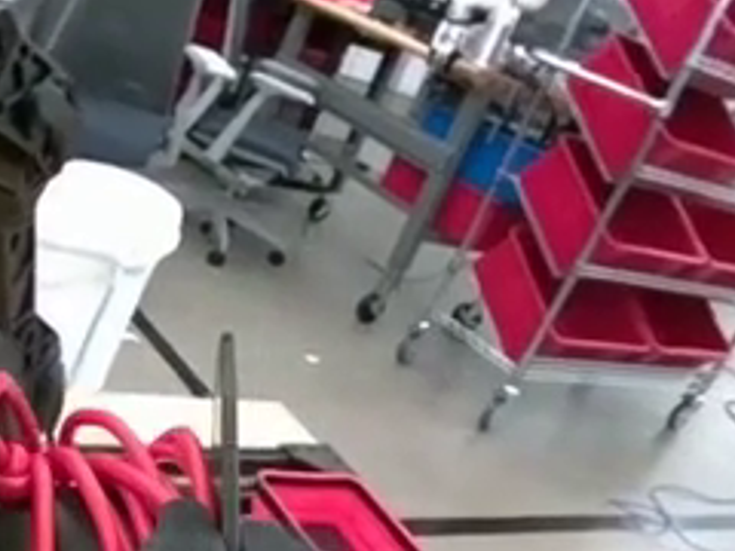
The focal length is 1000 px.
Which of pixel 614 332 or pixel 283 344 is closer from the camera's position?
pixel 283 344

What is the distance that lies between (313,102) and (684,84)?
1.285 meters

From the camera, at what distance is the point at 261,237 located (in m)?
4.126

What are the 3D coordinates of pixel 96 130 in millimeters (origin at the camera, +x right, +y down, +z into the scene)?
(-781, -424, 2821)

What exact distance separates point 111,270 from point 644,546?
6.382ft

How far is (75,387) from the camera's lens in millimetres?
2049

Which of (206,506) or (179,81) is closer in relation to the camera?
(206,506)

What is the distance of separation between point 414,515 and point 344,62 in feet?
8.089

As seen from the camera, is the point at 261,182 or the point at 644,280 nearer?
the point at 644,280

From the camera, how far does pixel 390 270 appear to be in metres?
3.891

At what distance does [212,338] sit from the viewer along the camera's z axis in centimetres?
318.5

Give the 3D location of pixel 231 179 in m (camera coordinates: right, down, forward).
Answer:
(-0.546, -0.378, 3.938)

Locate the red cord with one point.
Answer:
[41,518]

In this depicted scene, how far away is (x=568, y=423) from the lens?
3771mm

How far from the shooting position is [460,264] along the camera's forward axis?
12.320 feet

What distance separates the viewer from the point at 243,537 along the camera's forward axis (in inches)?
3.71

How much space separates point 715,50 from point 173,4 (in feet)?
5.276

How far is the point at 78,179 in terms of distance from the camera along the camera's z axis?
79.57 inches
